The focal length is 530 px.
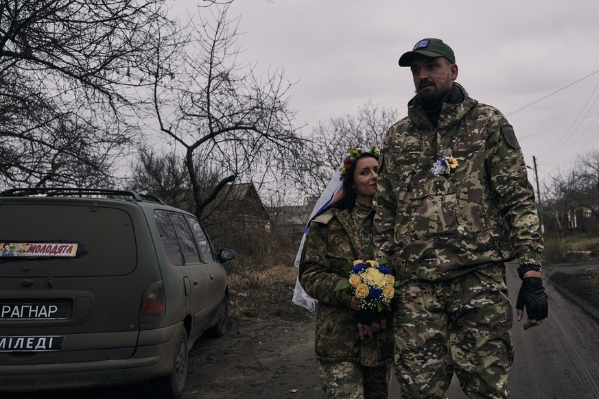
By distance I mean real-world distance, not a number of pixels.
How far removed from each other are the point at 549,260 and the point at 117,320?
990 inches

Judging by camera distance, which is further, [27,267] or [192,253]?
[192,253]

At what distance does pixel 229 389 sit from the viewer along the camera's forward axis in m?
4.94

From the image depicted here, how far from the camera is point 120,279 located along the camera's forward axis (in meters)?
3.99

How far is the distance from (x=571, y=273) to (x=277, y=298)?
10.8 meters

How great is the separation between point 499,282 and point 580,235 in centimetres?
5522

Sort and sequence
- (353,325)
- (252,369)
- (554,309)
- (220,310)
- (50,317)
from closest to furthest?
(353,325) < (50,317) < (252,369) < (220,310) < (554,309)

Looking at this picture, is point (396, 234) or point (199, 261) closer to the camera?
point (396, 234)

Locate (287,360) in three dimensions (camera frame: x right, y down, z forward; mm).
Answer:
(-142, 1845, 6055)

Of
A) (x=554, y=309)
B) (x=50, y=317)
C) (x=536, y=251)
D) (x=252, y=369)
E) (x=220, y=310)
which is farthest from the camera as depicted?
(x=554, y=309)

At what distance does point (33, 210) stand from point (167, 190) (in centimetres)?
757

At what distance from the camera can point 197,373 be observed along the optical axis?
18.1 feet

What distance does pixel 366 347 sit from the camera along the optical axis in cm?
288

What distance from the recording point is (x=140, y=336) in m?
3.95

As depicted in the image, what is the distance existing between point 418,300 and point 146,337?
2273 millimetres

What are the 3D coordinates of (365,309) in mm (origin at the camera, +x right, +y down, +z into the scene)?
(342, 571, 2738)

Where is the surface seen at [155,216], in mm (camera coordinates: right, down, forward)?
(-1281, 149, 4695)

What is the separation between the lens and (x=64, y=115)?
788cm

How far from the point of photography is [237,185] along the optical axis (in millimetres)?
10023

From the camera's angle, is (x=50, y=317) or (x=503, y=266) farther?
(x=50, y=317)

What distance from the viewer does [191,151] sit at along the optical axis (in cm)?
913

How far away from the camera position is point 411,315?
2611 mm

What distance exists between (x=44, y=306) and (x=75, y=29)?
4.03 meters
